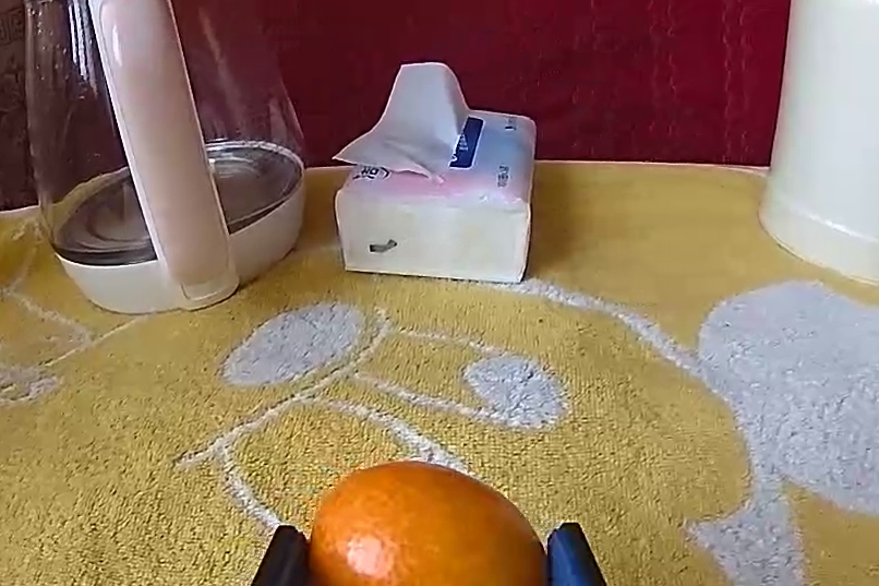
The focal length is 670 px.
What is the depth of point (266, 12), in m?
0.77
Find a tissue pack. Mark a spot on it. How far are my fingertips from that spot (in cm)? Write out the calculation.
Where the fingertips would meet: pixel (426, 544), depth ≈ 13.1 cm
Tissue pack: pixel (461, 223), depth ≈ 30.9 cm
Forward = object depth - fingertip depth = 30.9 - 13.1 = 17.8 cm
Right of the fingertips ≈ 1.6 cm
Down from the fingertips ≈ -10.3 cm
Distance = √(forward² + right² + down²) = √(17.8² + 1.6² + (-10.3)²) = 20.6 cm
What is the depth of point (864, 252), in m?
0.31
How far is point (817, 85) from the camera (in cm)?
29.7
